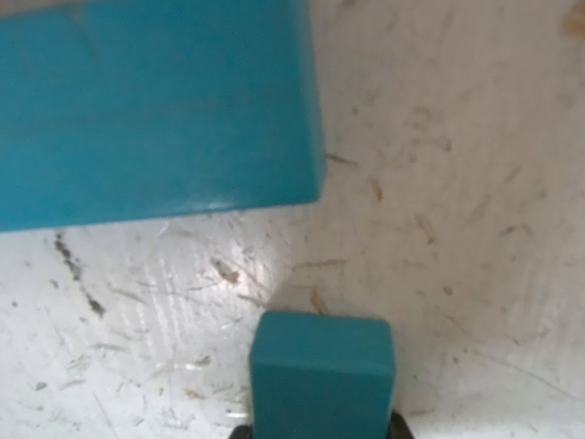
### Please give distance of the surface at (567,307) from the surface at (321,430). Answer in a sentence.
distance from the surface at (567,307) to the surface at (321,430) is roughly 5.7 centimetres

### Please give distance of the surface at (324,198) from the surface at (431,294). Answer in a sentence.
distance from the surface at (324,198) to the surface at (431,294) is roughly 3.0 centimetres

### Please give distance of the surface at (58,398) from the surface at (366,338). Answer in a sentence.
distance from the surface at (58,398) to the surface at (366,338) is roughly 8.6 centimetres

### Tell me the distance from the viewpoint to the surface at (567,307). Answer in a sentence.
As far as I can tell, the surface at (567,307) is 7.0 centimetres from the camera.

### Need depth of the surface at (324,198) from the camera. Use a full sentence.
The distance between the camera and the surface at (324,198) comes out to 6.7 centimetres.

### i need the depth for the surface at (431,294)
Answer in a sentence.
The range from the camera to the surface at (431,294) is 7.2 centimetres.

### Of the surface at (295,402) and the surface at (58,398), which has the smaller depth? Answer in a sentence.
Looking at the surface at (295,402) and the surface at (58,398), what sits nearer the lens is the surface at (295,402).

